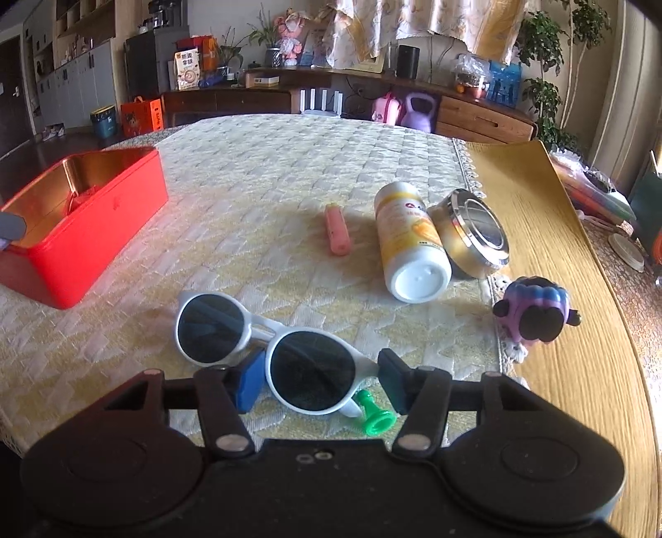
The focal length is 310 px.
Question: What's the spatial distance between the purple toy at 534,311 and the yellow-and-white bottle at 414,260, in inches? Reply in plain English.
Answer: The straight-line distance between the purple toy at 534,311 and the yellow-and-white bottle at 414,260 is 3.3 inches.

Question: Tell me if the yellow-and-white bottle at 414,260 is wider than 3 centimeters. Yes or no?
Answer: yes

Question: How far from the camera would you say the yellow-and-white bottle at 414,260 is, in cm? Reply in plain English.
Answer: From the viewpoint of this photo, the yellow-and-white bottle at 414,260 is 18.3 centimeters away.

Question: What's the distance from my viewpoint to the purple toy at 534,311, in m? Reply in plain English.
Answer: The purple toy at 534,311 appears at a camera distance of 0.159 meters.

